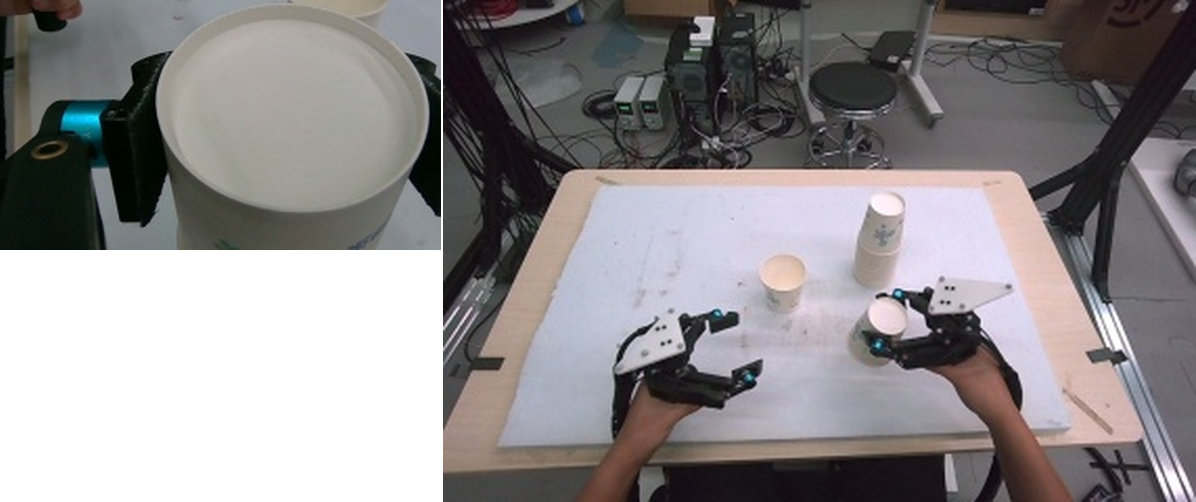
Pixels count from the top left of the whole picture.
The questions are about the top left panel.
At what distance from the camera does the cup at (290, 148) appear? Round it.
7 centimeters

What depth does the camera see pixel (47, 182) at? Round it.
6 centimeters

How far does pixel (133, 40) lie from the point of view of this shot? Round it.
35 centimeters

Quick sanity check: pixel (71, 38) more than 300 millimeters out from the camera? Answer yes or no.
Yes

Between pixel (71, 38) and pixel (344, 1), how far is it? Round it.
26 centimeters

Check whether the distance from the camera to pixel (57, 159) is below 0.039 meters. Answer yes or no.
No

